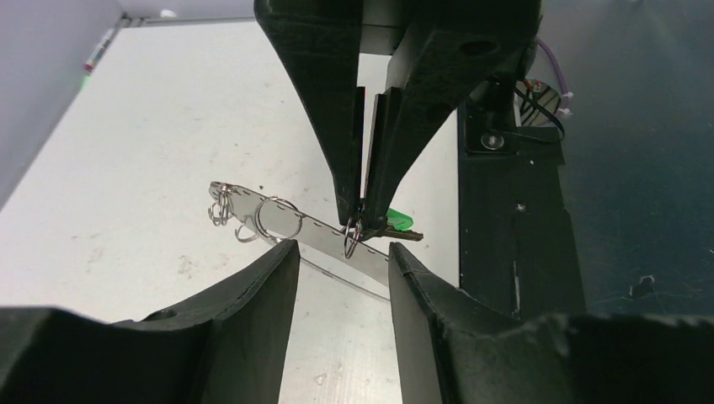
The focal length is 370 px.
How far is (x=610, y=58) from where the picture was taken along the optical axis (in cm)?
56.4

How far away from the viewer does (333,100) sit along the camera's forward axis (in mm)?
108

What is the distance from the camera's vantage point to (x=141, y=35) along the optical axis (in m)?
0.772

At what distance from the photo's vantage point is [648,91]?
525mm

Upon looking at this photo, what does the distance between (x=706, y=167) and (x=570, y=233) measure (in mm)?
203

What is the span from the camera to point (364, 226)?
16.6cm

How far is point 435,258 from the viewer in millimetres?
445

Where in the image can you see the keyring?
[349, 244]

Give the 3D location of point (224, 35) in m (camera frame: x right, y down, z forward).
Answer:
(-0.263, -0.345, 0.730)

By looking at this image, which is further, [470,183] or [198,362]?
[470,183]

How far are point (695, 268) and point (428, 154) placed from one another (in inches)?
13.08

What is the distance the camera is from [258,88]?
63.8cm

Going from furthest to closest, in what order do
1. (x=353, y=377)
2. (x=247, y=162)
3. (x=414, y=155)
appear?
(x=247, y=162), (x=353, y=377), (x=414, y=155)

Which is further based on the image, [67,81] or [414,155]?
[67,81]

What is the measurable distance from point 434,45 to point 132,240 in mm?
554

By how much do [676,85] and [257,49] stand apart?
68.7 centimetres

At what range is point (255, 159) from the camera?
55.9 centimetres

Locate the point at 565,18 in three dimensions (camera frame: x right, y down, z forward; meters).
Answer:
(0.364, -0.326, 0.623)
